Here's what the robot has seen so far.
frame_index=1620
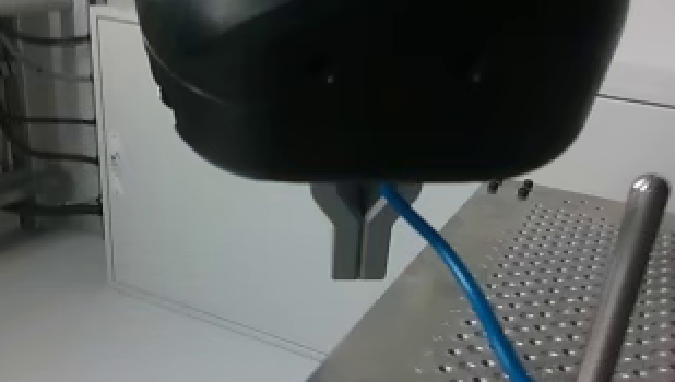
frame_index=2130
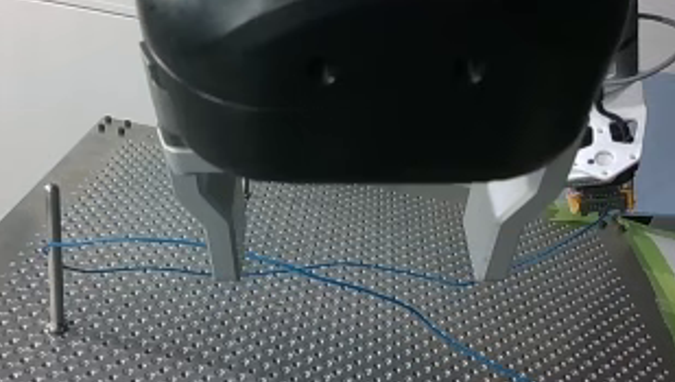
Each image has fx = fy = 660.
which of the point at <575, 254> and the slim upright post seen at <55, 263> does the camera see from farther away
the point at <575, 254>
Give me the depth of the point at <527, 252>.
911 millimetres
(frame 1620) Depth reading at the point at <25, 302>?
1604 millimetres
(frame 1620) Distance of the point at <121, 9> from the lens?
1491 millimetres
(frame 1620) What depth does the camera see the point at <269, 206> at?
1425 millimetres
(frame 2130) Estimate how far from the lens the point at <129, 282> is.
694 millimetres
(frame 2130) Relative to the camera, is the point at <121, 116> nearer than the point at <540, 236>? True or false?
false
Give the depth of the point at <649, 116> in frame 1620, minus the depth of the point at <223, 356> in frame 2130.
447 millimetres
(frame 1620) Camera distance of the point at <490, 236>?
571 millimetres
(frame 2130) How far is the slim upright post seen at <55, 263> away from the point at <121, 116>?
1009 millimetres
